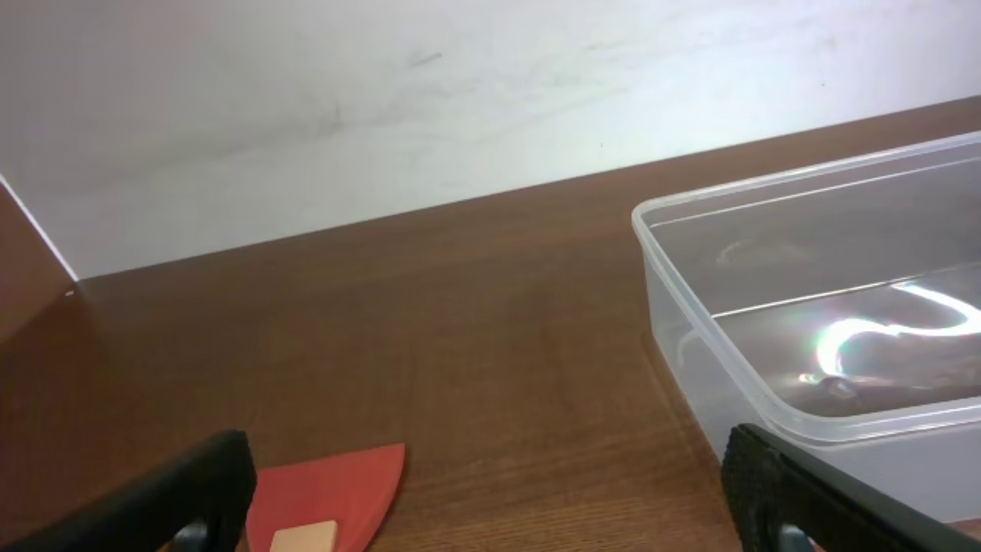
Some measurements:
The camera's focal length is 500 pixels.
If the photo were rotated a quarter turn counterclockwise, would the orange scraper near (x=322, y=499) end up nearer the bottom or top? bottom
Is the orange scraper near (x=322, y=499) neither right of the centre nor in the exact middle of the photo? yes
